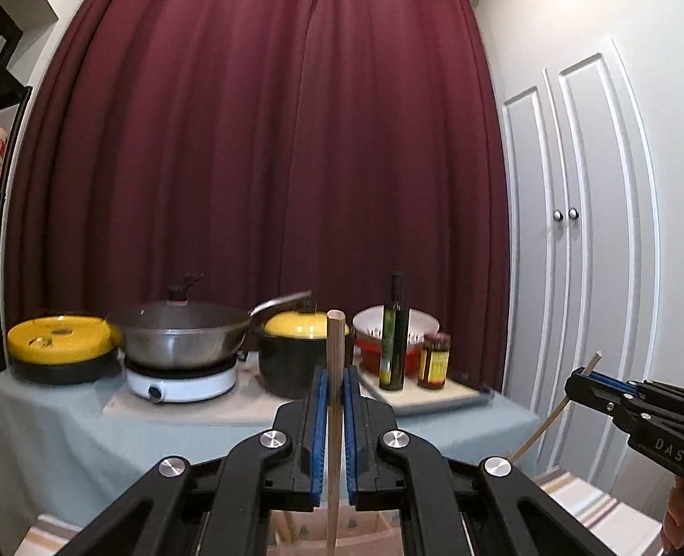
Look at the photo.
the surface at (223, 239) depth value:
957 mm
the surface at (167, 149) depth estimate:
881 mm
front-most of the surface at (139, 300), the surface at (270, 332):
The surface at (270, 332)
the surface at (431, 166) depth (from camera):
1092 mm
camera-to-surface at (487, 237) distance:
999 mm
